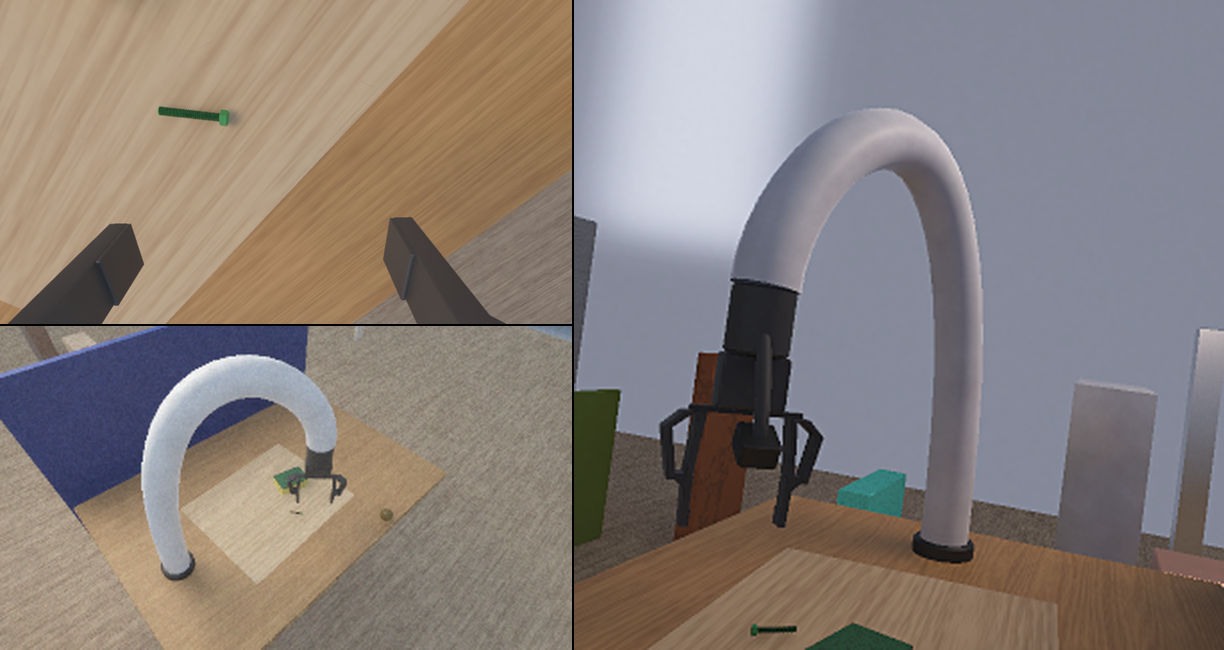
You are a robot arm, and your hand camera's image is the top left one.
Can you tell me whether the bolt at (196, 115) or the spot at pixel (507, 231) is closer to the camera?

The bolt at (196, 115)

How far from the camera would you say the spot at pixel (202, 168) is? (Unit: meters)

0.194 metres

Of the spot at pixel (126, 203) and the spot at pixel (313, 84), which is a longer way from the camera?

The spot at pixel (126, 203)

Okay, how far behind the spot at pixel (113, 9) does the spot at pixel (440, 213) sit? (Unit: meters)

0.059 metres

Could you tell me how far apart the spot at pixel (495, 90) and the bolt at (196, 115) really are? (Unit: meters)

0.196 metres

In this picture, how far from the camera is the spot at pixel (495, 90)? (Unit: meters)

0.178 metres

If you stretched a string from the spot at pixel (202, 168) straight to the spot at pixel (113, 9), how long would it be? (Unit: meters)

0.107 metres

